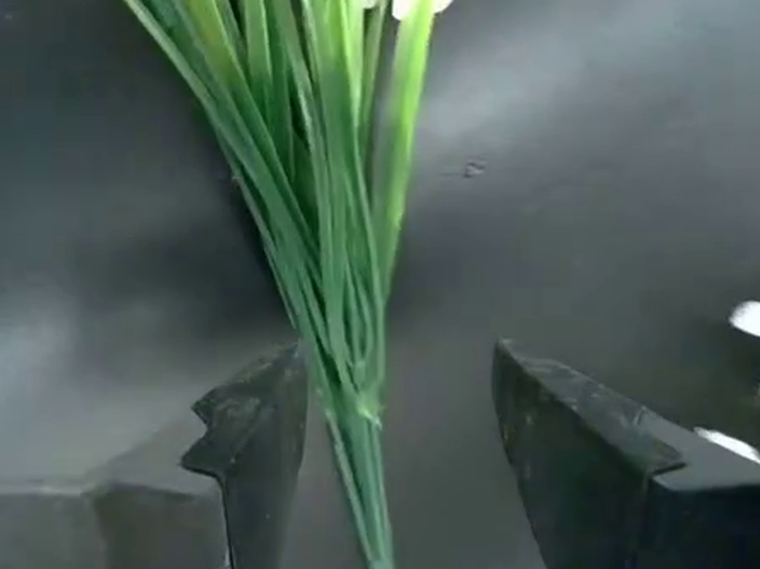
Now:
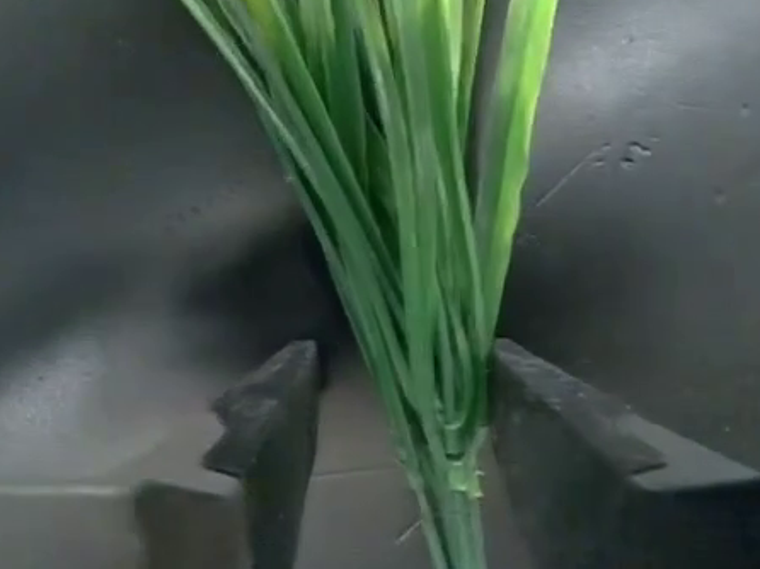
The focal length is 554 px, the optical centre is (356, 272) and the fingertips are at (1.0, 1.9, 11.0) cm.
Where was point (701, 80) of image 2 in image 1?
[515, 121]
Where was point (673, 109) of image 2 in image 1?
[497, 141]
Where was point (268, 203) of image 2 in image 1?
[197, 200]
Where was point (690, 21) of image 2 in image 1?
[506, 80]
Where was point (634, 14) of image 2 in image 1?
[469, 72]
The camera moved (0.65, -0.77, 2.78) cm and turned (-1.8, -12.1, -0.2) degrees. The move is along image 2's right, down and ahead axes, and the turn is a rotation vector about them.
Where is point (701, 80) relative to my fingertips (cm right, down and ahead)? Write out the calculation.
Same point in image 1: (515, 121)
Lens distortion: small
Corrected for the turn = (515, 121) rotated by (1.8, 12.1, 0.2) degrees = (655, 88)
Parallax in x = 655 − 701 = -46 px
Pixels from centre = 655 − 356 = 299 px
Depth = (focal length × move right − pixels from centre × move ahead) / parallax = (554 × 0.65 − 299 × 2.78) / (-46) = (360.1 − 831.22) / (-46) = -471.12 / (-46) = 10.2 cm
Right of the camera = (x − centre x) × depth / focal length = (701 − 356) × 10.2 / 554 = 6.4 cm
Down from the camera = (y − centre y) × depth / focal length = (80 − 272) × 10.2 / 554 = -3.5 cm
Offset = (right, down, depth) − fingertips = (6.4, -3.5, 10.2) − (1.0, 1.9, 11.0) = (5.4, -5.4, -0.8) cm
If I closed now, would that point be between the fingertips? no
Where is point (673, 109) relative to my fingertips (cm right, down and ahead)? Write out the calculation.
Same point in image 1: (497, 141)
Lens distortion: small, but there's too little parallax to triangulate reliably
Depth ≈ 9.7 cm
Right of the camera = (x − centre x) × depth / focal length = (673 − 356) × 9.7 / 554 = 5.6 cm
Down from the camera = (y − centre y) × depth / focal length = (109 − 272) × 9.7 / 554 = -2.9 cm
Offset = (right, down, depth) − fingertips = (5.6, -2.9, 9.7) − (1.0, 1.9, 11.0) = (4.6, -4.8, -1.3) cm
If I closed now, would that point be between the fingertips? no
